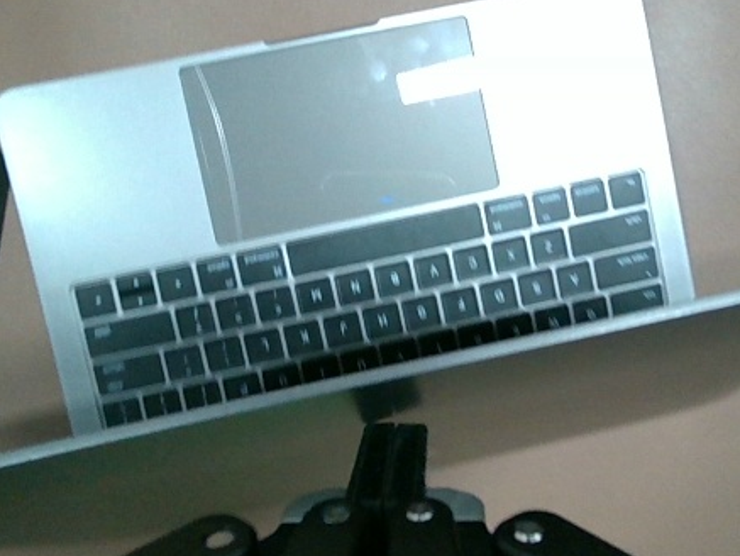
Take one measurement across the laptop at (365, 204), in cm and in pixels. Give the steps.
Actual size: about 30.3 cm
Opposite edges: (34, 267), (668, 147)
Size in the image = sqrt((668 - 34)^2 + (267 - 147)^2) = 645 px
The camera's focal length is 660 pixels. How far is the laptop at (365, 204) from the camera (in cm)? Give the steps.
Depth = focal length * actual size / size in the image = 660 * 30.3 / 645 = 31.0 cm
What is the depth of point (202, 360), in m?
0.305
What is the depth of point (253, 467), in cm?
30.8
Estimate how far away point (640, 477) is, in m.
0.328
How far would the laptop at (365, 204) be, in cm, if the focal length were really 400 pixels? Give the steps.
Depth = focal length * actual size / size in the image = 400 * 30.3 / 645 = 18.8 cm
